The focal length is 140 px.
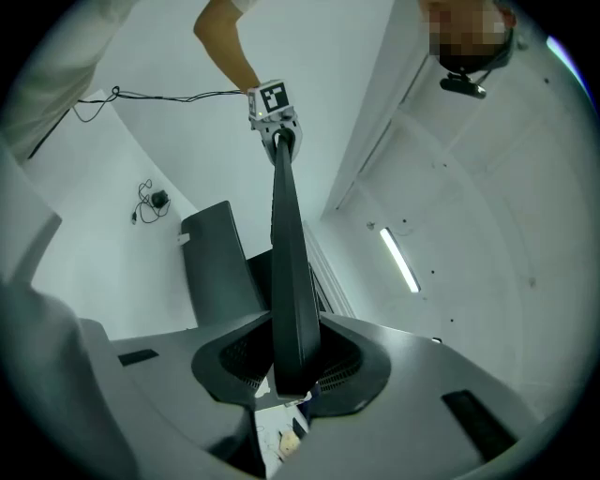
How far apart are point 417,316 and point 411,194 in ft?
8.805

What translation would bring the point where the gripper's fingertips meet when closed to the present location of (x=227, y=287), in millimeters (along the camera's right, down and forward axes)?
(-238, 113, 346)

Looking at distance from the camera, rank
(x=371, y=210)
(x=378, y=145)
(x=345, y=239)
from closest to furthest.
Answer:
(x=378, y=145) < (x=371, y=210) < (x=345, y=239)

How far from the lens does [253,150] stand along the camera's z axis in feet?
4.175

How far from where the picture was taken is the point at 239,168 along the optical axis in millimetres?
1389

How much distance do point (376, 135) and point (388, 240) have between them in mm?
1792

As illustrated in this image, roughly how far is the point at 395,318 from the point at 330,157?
3918 millimetres

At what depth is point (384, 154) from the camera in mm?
2242

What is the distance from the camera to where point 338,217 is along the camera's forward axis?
12.748ft

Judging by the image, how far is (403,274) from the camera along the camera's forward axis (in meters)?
2.144

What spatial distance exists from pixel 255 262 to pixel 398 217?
9.656 ft

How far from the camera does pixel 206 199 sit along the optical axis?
152.5cm

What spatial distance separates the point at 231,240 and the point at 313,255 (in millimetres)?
3130

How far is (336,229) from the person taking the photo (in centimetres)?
376.5

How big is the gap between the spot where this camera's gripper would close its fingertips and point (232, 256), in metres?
0.445

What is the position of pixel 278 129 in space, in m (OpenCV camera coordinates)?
(-0.044, -0.257, 0.283)

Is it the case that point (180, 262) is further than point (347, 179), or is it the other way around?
point (347, 179)

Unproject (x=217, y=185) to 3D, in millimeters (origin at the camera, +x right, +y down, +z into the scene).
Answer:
(-916, -619, 1431)

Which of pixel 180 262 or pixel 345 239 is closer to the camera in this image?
pixel 180 262

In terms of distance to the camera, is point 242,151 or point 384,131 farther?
point 384,131

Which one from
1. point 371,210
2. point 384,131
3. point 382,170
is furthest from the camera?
point 371,210

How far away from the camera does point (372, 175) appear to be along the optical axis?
2708 mm

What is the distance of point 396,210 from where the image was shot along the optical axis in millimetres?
2492

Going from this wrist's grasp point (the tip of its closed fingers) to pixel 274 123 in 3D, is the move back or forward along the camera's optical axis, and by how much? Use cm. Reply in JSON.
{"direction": "forward", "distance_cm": 15.9}

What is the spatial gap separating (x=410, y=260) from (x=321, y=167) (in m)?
2.550

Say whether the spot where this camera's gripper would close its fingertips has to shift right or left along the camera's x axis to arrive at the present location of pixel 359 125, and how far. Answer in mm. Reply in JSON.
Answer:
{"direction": "right", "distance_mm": 841}

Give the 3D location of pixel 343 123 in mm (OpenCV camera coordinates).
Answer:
(564, -1434, 1418)
